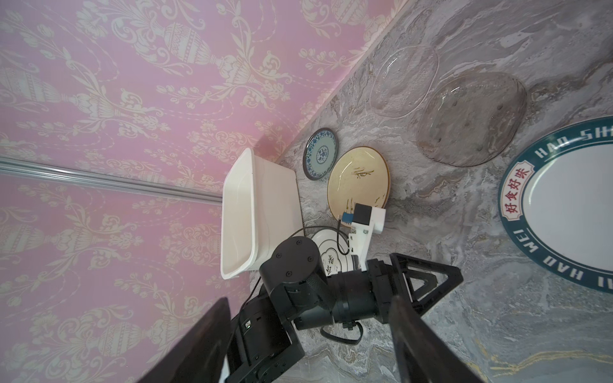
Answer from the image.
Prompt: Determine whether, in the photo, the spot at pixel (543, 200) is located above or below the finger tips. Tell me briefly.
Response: In the photo, the spot at pixel (543, 200) is above the finger tips.

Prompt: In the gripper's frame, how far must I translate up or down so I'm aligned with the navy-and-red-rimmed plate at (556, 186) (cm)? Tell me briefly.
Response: Move the gripper 3.4 cm down.

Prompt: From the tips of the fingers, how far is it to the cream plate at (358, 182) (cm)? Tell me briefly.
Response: The gap is 44.5 cm.

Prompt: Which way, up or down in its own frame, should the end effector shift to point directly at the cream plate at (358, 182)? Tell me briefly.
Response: Move down.

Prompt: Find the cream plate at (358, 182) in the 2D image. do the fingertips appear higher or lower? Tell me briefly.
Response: In the 2D image, the fingertips appear lower than the cream plate at (358, 182).

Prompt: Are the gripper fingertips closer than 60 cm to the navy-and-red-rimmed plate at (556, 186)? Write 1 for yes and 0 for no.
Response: 1

